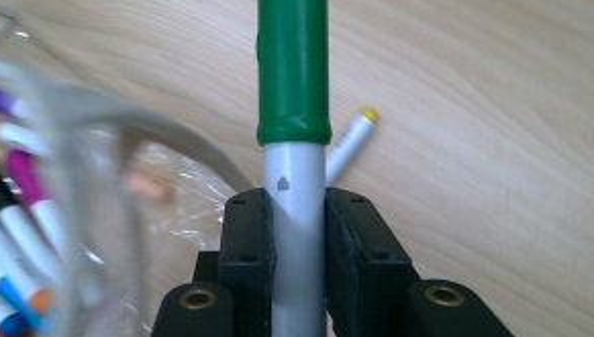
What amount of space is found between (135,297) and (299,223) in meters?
0.209

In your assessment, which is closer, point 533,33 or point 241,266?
point 241,266

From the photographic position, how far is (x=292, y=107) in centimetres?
11.0

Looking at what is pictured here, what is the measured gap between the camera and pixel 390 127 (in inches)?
12.17

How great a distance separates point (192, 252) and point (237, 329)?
0.216 metres

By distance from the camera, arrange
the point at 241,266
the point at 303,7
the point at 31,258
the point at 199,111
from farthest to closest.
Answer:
the point at 199,111, the point at 31,258, the point at 303,7, the point at 241,266

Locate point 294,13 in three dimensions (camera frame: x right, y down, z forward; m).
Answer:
(-0.001, -0.038, 0.112)

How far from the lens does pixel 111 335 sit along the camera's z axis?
26.7 cm

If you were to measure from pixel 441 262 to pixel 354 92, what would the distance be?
127 mm

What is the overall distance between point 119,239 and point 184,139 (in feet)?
0.516

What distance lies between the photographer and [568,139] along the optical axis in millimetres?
309

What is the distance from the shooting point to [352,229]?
0.088 meters

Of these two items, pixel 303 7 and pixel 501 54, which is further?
pixel 501 54

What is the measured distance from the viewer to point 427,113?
31.2cm

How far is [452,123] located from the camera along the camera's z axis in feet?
1.020

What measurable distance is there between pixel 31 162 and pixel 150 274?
112mm

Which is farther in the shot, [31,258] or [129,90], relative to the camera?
[129,90]

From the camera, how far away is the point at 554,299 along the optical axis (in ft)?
0.919

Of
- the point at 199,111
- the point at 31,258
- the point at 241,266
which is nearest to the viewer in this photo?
the point at 241,266

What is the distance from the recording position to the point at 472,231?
0.290m

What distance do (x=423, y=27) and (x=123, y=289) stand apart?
274mm

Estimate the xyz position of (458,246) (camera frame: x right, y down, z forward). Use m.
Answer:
(0.101, 0.050, 0.288)

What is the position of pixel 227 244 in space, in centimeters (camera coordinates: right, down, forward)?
(-1.3, 1.4, 8.3)
